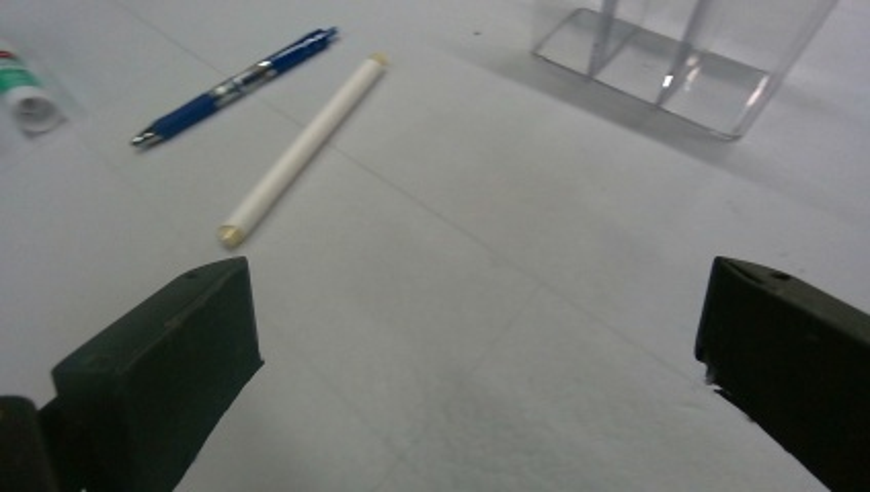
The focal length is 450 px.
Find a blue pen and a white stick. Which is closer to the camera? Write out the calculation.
Blue pen: at (234, 85), depth ≈ 28.0 cm
White stick: at (306, 144), depth ≈ 24.5 cm
Comparison: 24.5 < 28.0
Closer to the camera: white stick
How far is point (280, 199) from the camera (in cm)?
24.0
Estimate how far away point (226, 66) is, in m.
0.306
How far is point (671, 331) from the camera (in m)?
0.182
